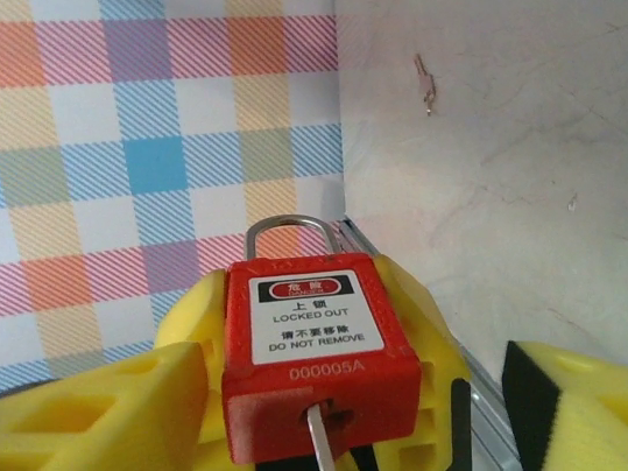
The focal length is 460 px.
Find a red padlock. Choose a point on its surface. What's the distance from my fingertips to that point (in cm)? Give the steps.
Where the fingertips would meet: pixel (354, 365), depth: about 9.3 cm
Red padlock: pixel (315, 337), depth: about 9.4 cm
Forward = object depth - fingertip depth = 9.4 - 9.3 = 0.1 cm
Right of the fingertips: about -0.8 cm
Down from the fingertips: about -0.5 cm
Total distance = sqrt(forward^2 + right^2 + down^2) = sqrt(0.1^2 + (-0.8)^2 + (-0.5)^2) = 0.9 cm
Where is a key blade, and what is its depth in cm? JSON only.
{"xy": [323, 452], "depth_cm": 8.6}
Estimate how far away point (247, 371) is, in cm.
8.6
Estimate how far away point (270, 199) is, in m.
0.781
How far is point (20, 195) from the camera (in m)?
0.676
